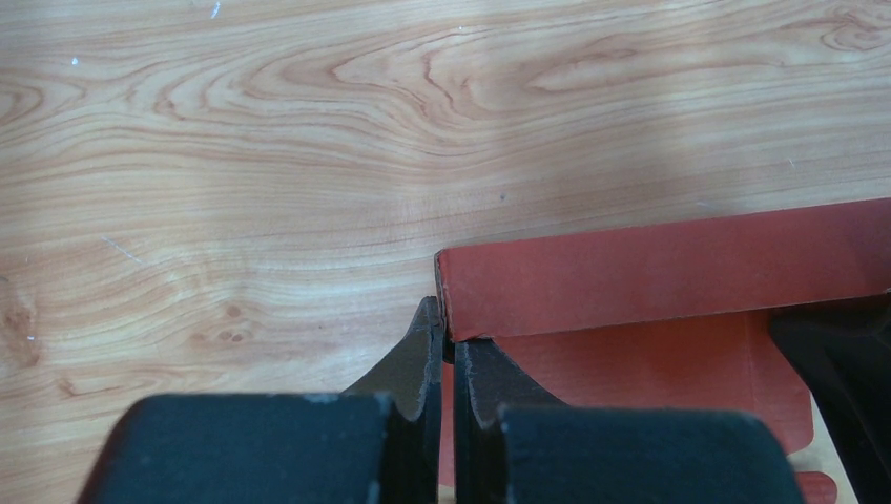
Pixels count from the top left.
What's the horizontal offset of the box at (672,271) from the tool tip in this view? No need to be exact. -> 54 mm right
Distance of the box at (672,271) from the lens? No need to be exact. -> approximately 108 mm
